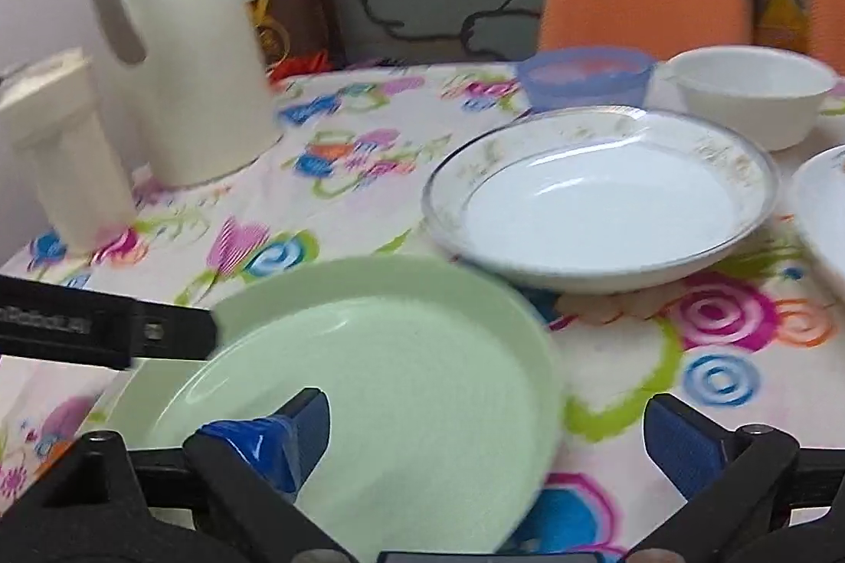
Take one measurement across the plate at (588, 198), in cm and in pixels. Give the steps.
True size ≈ 17.0 cm
Edge pixels: (424, 199), (774, 199)
Size in pixels = 774 − 424 = 350 px
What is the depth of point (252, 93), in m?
0.436
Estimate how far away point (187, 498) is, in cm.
7.8
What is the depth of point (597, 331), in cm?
22.7
